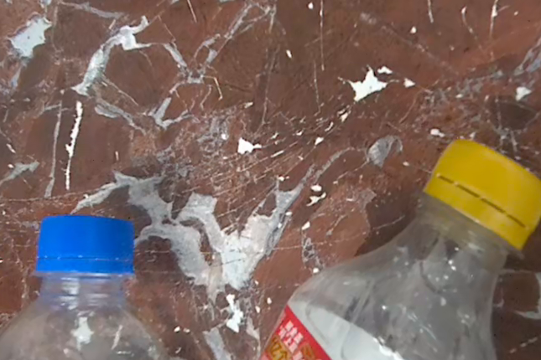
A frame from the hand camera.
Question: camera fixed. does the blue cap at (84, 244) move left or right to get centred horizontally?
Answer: Right.

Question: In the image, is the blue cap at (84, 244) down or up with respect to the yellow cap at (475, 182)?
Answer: Down.

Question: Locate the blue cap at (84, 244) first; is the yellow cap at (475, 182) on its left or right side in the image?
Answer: Right.

